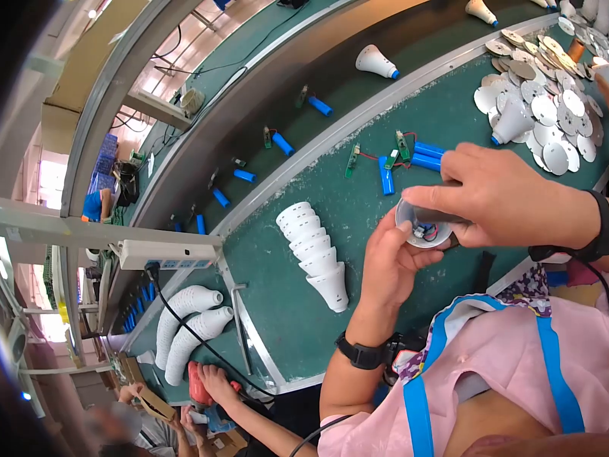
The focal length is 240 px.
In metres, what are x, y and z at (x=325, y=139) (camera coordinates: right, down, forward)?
(0.039, -0.175, 0.437)

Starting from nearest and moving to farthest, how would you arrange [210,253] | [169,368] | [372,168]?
[372,168]
[210,253]
[169,368]

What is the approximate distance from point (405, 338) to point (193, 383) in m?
0.61

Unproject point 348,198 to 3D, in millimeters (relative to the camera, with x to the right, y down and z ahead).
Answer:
(77, -52, 402)

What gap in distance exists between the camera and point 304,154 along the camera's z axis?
18.04 inches

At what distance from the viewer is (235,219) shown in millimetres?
535

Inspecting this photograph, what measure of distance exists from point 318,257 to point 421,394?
241mm

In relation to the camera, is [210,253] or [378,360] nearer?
[378,360]

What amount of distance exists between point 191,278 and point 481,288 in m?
0.69

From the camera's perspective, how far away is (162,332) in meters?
0.60

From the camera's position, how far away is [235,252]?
0.52 m

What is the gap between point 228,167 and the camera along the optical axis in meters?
0.56

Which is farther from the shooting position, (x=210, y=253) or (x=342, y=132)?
(x=210, y=253)

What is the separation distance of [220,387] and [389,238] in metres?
0.54

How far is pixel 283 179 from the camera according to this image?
1.562 feet

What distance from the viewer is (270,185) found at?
49.1 centimetres

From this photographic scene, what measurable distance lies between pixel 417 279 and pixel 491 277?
125 mm

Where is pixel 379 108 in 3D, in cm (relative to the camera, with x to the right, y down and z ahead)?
(13.5, -23.0, 38.8)

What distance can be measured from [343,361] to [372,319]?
0.07 m

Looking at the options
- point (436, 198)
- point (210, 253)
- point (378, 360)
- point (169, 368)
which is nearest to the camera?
point (436, 198)

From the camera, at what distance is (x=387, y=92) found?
1.247ft

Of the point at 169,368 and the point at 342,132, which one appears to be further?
the point at 169,368

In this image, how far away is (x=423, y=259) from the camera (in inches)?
9.95
